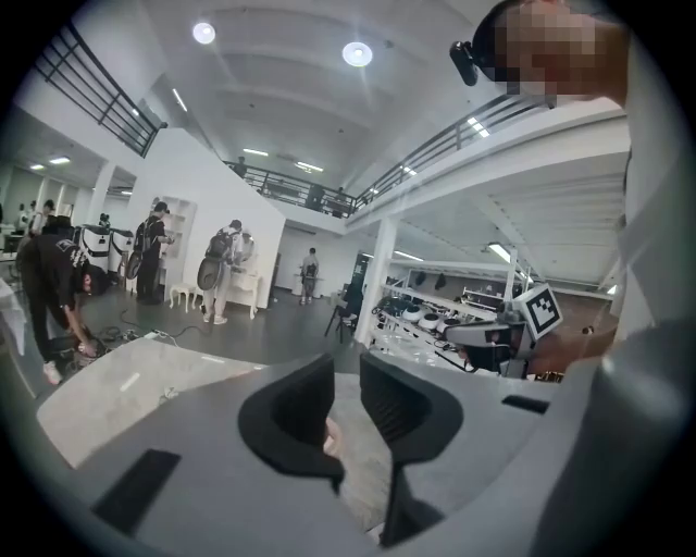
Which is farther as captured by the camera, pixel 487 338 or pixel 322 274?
pixel 322 274

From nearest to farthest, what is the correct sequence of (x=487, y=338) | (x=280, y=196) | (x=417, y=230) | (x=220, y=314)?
(x=487, y=338), (x=220, y=314), (x=417, y=230), (x=280, y=196)

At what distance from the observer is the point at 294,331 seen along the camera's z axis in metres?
2.746

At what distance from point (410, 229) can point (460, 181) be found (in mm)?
2258

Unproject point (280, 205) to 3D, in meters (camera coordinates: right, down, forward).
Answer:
(-1.950, -2.030, 4.299)

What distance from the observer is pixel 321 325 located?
3339 millimetres

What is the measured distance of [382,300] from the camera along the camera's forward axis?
9.148 feet

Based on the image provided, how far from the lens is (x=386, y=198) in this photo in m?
2.787

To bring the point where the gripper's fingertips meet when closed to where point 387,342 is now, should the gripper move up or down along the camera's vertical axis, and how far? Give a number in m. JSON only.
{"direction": "down", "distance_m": 0.979}

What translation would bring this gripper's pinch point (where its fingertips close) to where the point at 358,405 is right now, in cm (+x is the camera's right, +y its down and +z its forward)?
(3.5, 48.2, 46.1)

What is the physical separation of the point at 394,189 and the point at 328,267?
387.5 centimetres

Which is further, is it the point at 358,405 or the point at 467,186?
the point at 467,186

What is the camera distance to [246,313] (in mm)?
2834

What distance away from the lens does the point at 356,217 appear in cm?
417.9

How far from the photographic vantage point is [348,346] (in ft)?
8.746

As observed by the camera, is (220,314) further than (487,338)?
Yes

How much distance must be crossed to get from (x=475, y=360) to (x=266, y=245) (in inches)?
137.05

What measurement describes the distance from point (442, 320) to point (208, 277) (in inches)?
121.20

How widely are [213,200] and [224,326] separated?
2.393 m

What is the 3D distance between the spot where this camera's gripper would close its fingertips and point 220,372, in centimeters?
77.2

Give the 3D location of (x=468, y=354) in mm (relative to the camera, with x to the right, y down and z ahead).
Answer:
(225, 148, 250)

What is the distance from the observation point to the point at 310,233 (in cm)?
550.9

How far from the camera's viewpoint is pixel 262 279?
122.70 inches

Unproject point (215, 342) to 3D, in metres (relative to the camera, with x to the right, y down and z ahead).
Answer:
(-1.689, 0.854, 1.677)

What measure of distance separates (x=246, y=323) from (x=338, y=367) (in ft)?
5.615

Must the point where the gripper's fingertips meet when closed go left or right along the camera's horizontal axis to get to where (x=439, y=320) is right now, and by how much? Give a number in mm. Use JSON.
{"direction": "right", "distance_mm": 1082}

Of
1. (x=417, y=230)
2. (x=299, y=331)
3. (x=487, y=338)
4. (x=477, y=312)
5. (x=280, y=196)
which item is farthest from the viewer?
(x=280, y=196)
